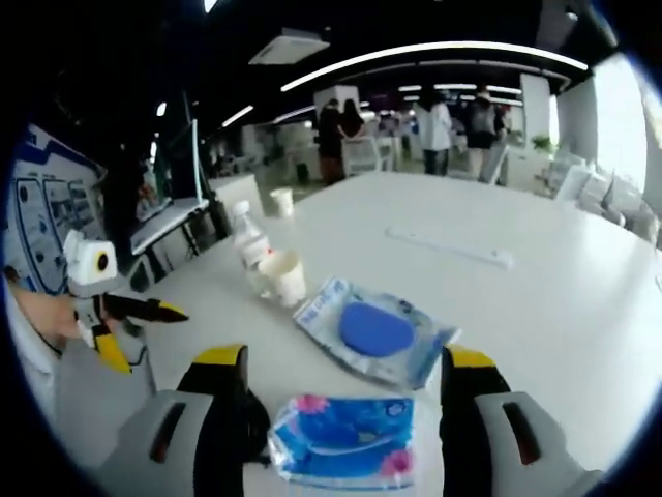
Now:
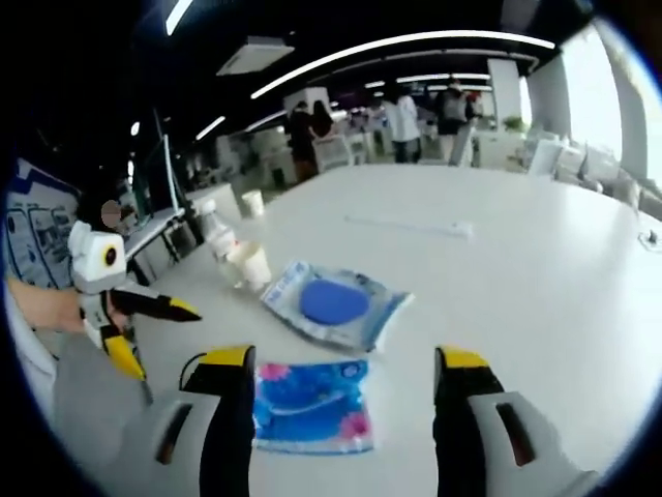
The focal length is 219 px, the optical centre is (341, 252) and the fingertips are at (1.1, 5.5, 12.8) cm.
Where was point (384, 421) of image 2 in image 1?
[427, 458]
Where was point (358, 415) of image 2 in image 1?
[400, 453]
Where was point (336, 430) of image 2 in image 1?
[377, 468]
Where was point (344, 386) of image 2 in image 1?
[390, 428]
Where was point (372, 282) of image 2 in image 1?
[417, 311]
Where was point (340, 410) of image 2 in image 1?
[384, 451]
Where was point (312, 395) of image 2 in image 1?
[354, 433]
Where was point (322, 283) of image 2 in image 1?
[362, 306]
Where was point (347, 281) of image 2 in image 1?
[389, 306]
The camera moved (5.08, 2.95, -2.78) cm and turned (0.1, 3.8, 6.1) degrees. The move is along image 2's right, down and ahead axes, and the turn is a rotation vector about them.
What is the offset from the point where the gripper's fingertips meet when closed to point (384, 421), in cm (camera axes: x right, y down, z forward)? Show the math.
In image 1: (427, 458)
Lens distortion: too large to triangulate
Estimated depth ≈ 16.3 cm
Right of the camera ≈ 4.2 cm
Down from the camera ≈ 16.3 cm
From the fingertips = (right, down, depth) - fingertips = (4.2, 16.3, 16.3) - (1.1, 5.5, 12.8) = (3.1, 10.8, 3.5) cm
Between the fingers? no
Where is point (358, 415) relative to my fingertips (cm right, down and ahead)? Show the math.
In image 1: (400, 453)
Lens distortion: too large to triangulate
Estimated depth ≈ 16.5 cm
Right of the camera ≈ 1.6 cm
Down from the camera ≈ 15.4 cm
From the fingertips = (right, down, depth) - fingertips = (1.6, 15.4, 16.5) - (1.1, 5.5, 12.8) = (0.5, 9.9, 3.7) cm
Between the fingers? no
